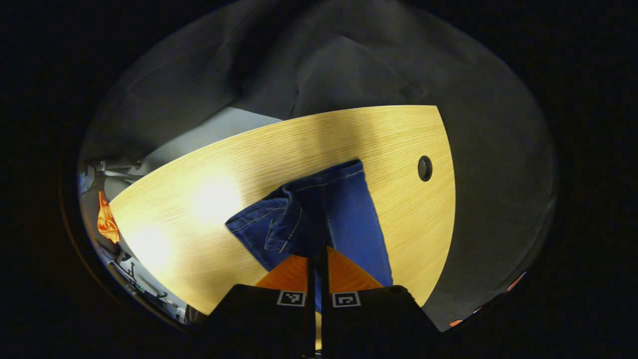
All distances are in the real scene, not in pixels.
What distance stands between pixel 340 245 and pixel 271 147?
0.192 meters

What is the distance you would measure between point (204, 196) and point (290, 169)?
131 mm

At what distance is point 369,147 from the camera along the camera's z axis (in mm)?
248

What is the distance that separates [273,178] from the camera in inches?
8.14

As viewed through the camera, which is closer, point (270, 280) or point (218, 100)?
point (270, 280)

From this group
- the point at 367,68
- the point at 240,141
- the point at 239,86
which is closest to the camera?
the point at 240,141

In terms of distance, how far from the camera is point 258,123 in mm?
872

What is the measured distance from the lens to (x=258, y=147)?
0.198m

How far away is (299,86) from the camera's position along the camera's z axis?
1.889 feet

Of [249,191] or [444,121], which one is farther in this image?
[444,121]

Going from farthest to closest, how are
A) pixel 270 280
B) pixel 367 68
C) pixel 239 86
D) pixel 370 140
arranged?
pixel 239 86 > pixel 367 68 > pixel 370 140 > pixel 270 280

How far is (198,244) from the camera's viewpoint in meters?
0.176

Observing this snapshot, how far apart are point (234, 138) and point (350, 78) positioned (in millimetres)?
469

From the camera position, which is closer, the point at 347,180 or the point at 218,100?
the point at 347,180

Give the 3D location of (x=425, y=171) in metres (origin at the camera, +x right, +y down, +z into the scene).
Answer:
(0.245, -0.029, 0.304)

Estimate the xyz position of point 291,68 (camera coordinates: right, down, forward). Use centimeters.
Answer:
(-11.1, -53.9, 48.8)

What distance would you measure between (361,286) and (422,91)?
1.664ft

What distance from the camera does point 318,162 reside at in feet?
0.731

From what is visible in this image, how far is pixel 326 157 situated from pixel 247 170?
11.2cm

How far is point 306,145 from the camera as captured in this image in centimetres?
21.6

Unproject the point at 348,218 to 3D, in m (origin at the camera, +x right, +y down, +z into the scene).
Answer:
(0.044, 0.060, 0.232)

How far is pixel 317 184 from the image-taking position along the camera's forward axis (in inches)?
8.43

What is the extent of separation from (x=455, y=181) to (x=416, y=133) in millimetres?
251
